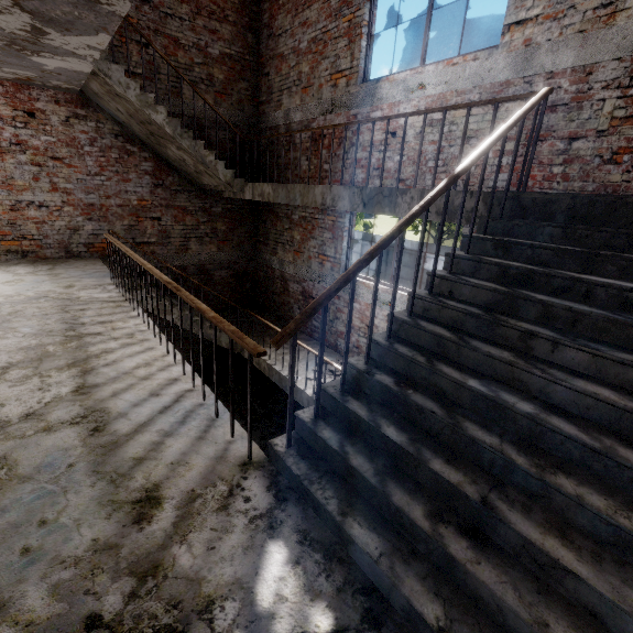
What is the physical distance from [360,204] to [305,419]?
3.22 m

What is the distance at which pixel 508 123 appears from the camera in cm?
262

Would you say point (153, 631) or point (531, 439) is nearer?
point (153, 631)

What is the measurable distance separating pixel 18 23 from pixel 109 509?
5.13 meters

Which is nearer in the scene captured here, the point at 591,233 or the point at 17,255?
the point at 591,233

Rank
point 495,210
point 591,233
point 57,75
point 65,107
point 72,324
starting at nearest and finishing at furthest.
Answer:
1. point 591,233
2. point 495,210
3. point 72,324
4. point 57,75
5. point 65,107

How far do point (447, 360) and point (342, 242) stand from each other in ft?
17.7

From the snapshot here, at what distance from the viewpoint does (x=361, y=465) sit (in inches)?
75.7

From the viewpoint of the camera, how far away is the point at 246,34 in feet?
27.5

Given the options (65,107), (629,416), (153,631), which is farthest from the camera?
(65,107)

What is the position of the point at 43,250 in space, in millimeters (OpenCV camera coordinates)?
(-5670, -1375, 7301)

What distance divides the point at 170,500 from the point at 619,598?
6.55 ft

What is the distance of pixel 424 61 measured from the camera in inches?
215

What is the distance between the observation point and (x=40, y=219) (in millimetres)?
7118

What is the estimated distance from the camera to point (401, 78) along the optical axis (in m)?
5.65

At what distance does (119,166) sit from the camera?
7.66 metres

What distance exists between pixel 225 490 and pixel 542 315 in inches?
85.7

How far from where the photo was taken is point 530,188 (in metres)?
4.43

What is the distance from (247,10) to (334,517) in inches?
417

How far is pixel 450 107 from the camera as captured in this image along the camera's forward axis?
352 cm

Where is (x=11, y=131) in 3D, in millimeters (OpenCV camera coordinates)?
(-5643, -3426, 6493)

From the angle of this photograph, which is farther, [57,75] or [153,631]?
[57,75]

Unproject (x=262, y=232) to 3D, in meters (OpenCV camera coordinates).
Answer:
(-1.51, -2.35, 9.88)
